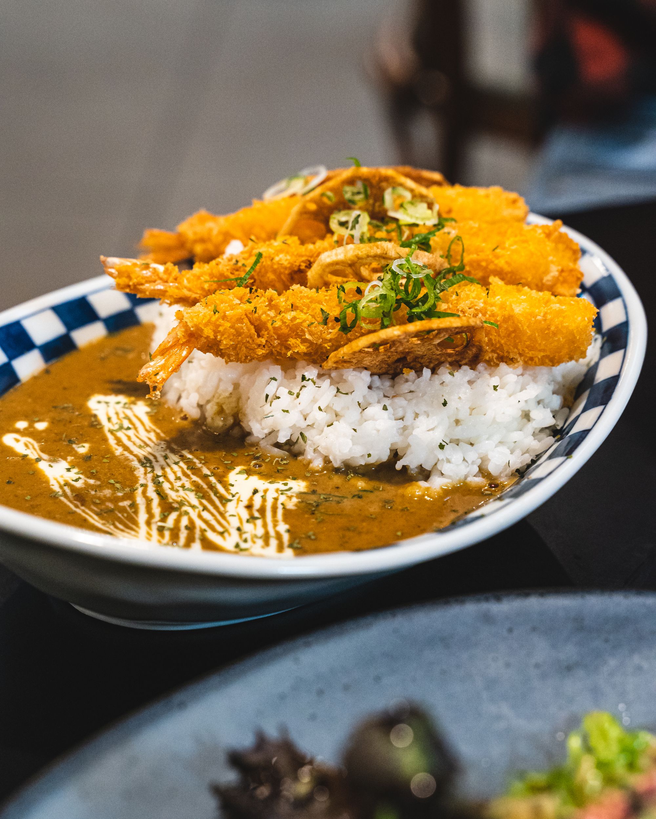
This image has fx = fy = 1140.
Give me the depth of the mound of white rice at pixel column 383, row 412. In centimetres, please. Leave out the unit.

34.5

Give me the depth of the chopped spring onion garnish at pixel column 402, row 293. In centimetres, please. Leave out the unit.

33.9

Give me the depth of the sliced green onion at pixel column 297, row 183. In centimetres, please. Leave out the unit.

42.6

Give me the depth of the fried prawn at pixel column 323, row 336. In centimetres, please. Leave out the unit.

34.5

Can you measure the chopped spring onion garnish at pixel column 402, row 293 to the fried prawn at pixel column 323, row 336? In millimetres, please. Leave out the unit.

28

